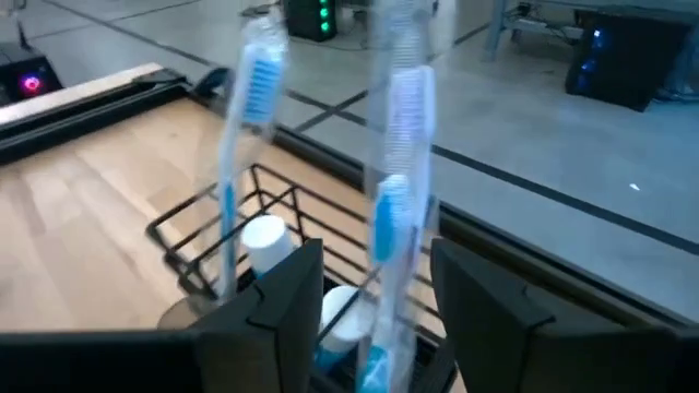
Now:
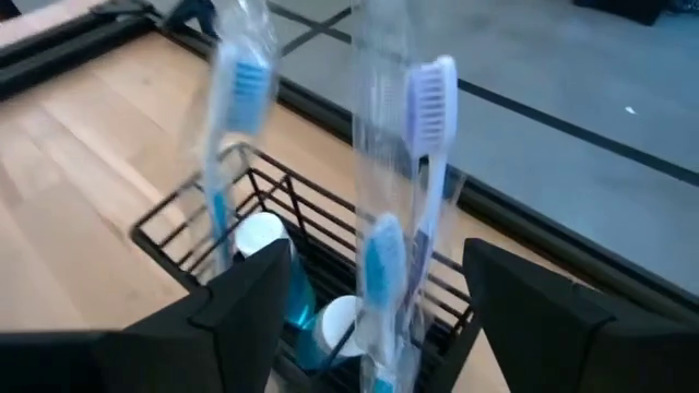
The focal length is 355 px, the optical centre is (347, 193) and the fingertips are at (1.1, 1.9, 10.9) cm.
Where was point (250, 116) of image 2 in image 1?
[264, 106]
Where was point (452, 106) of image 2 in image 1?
[431, 106]
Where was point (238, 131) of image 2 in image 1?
[251, 128]
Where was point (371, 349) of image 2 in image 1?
[372, 326]
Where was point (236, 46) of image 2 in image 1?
[254, 44]
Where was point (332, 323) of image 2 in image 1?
[329, 308]
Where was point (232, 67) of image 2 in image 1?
[251, 63]
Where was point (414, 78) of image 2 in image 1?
[397, 79]
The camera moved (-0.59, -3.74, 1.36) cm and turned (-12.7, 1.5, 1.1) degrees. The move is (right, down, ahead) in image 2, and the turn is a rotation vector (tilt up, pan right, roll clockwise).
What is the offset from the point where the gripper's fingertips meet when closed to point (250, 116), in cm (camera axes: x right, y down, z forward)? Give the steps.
In image 1: (264, 106)
Lens distortion: small
Corrected for the turn = (264, 106) rotated by (12.7, -1.5, -1.1) degrees = (244, 17)
Shift in y = 17 - 116 = -99 px
Pixels from centre = 17 - 193 = -176 px
Depth = (focal length × move down - pixels from centre × move ahead) / shift = (355 × (-3.74) - (-176) × 1.36) / (-99) = (-1327.7 - (-239.36)) / (-99) = -1088.34 / (-99) = 11.0 cm
Right of the camera = (x - centre x) × depth / focal length = (250 - 347) × 11.0 / 355 = -3.0 cm
Down from the camera = (y - centre y) × depth / focal length = (116 - 193) × 11.0 / 355 = -2.4 cm
From the fingertips = (right, down, depth) - fingertips = (-3.0, -2.4, 11.0) - (1.1, 1.9, 10.9) = (-4.1, -4.3, 0.1) cm
Would the fingertips close on that exact spot? no
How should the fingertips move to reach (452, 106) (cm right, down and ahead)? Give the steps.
In image 1: (431, 106)
Lens distortion: small
Corrected for the turn = (431, 106) rotated by (12.7, -1.5, -1.1) degrees = (425, 15)
Shift in y = 15 - 106 = -91 px
Pixels from centre = 15 - 193 = -178 px
Depth = (focal length × move down - pixels from centre × move ahead) / shift = (355 × (-3.74) - (-178) × 1.36) / (-91) = (-1327.7 - (-242.08)) / (-91) = -1085.62 / (-91) = 11.9 cm
Right of the camera = (x - centre x) × depth / focal length = (452 - 347) × 11.9 / 355 = 3.5 cm
Down from the camera = (y - centre y) × depth / focal length = (106 - 193) × 11.9 / 355 = -2.9 cm
From the fingertips = (right, down, depth) - fingertips = (3.5, -2.9, 11.9) - (1.1, 1.9, 10.9) = (2.4, -4.8, 1.0) cm
Would the fingertips close on that exact spot? no
